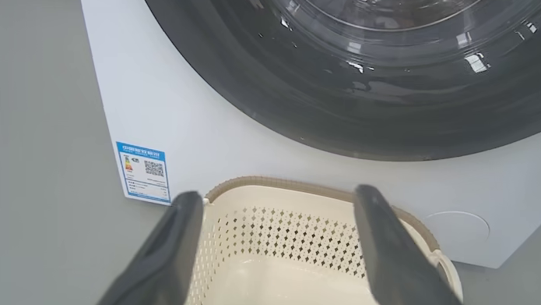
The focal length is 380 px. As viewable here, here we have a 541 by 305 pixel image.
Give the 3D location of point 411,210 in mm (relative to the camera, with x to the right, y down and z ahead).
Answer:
(179, 73, 476)

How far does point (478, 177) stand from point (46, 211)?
575mm

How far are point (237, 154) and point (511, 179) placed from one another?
31.9cm

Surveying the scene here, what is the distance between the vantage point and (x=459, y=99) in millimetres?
333

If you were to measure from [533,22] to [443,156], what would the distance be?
141 millimetres

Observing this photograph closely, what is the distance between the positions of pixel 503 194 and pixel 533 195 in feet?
0.113

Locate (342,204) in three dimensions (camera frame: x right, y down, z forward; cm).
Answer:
(8.9, 6.4, 46.4)

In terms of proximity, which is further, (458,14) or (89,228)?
(89,228)

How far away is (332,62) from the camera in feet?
1.173

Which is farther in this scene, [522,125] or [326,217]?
[326,217]

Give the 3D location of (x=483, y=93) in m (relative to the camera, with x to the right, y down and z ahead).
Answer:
(0.190, -0.052, 0.326)

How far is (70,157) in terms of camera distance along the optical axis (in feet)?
2.076

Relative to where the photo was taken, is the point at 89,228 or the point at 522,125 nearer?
the point at 522,125

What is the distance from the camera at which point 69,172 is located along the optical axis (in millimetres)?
611

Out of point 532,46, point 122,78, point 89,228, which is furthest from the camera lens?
point 89,228

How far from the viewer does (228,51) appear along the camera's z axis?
1.146 ft

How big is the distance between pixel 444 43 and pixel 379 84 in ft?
0.231

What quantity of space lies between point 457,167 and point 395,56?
0.157 metres

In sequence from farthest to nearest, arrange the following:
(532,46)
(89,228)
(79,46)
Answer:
(79,46)
(89,228)
(532,46)

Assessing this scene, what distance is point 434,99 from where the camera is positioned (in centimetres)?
33.9

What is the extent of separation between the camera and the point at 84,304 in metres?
0.468

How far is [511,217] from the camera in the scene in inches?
18.04

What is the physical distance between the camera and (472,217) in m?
0.469
